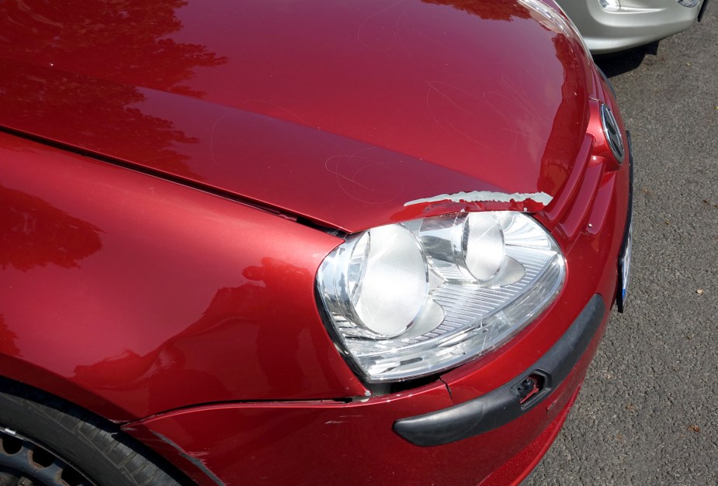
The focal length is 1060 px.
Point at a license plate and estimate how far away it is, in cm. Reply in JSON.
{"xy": [624, 271], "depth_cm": 207.8}
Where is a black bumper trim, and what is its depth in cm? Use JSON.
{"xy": [508, 392], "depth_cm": 174.8}
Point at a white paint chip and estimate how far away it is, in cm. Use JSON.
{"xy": [486, 197], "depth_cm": 172.7}
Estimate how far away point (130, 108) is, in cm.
172.1
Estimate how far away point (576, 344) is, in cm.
185.2
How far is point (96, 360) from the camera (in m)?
1.592
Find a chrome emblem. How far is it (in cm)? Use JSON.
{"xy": [612, 132], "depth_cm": 218.7}
